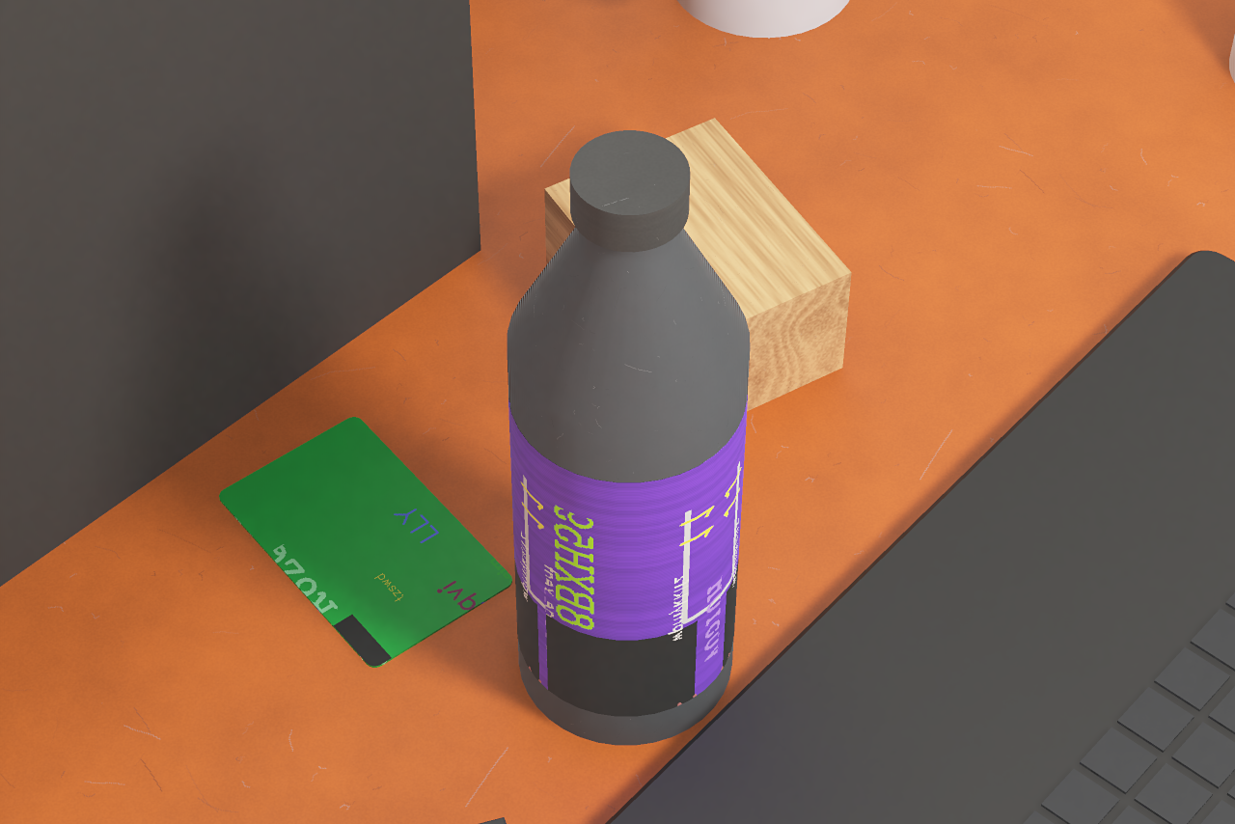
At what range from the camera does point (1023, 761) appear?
33.35 inches

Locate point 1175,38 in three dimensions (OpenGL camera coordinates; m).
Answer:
(0.202, 0.136, -1.066)

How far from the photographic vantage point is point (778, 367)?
3.088 ft

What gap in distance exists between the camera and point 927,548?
0.898 m

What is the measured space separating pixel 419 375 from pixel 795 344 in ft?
0.406

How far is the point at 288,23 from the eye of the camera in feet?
2.794

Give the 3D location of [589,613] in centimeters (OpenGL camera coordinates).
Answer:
(-0.8, -5.6, -81.8)

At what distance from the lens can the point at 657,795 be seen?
0.839 metres

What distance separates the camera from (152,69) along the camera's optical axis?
819 mm

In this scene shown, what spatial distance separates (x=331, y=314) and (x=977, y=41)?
27.0cm

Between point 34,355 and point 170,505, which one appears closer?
point 34,355

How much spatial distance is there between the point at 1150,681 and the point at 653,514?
17.7cm

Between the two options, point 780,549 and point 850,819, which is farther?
point 780,549

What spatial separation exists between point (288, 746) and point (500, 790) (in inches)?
2.55

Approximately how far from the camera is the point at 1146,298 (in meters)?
0.966

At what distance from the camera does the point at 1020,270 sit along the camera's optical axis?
0.990 m

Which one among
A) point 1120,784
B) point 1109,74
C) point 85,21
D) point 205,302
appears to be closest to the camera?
point 85,21
